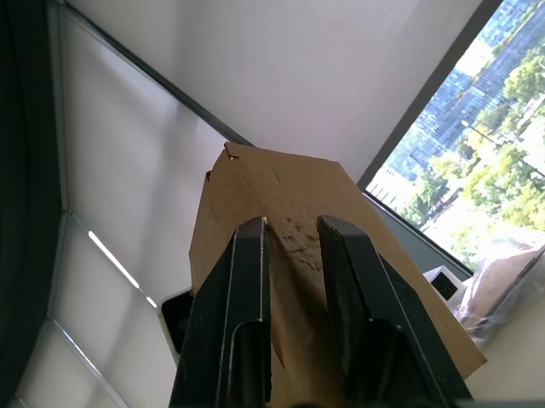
- Please tell me whether the spot at pixel 339,255 or the spot at pixel 329,209 is farther from the camera.
- the spot at pixel 329,209
- 6.7 cm: is the spot at pixel 230,217 farther than that from the camera?
- yes
- At what distance from the camera does the spot at pixel 248,268 appear?
- 7.3 cm
- Estimate the camera's range to the spot at pixel 484,270.
- 52.0 cm
- In this photo, does the spot at pixel 250,265 lie less than 4.2 cm from the point the shot was taken from?
- no
